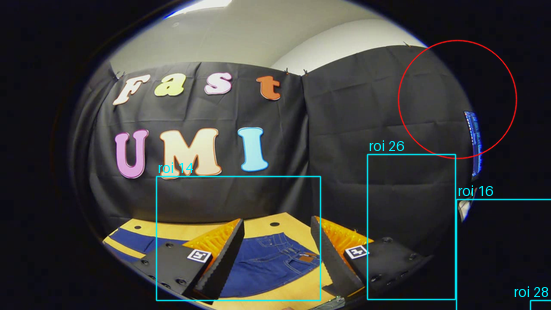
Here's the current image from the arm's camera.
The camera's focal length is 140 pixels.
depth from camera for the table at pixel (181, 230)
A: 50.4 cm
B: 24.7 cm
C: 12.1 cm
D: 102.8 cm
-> A
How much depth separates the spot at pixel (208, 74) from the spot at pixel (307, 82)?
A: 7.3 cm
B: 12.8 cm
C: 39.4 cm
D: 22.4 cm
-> C
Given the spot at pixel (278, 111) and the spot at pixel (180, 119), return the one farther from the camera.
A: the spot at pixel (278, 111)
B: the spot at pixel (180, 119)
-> A
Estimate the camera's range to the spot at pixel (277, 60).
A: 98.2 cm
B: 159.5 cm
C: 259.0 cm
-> B
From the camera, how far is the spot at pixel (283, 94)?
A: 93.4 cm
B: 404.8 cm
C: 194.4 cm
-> A
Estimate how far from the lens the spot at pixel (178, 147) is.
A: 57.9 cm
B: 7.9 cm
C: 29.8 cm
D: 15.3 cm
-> A
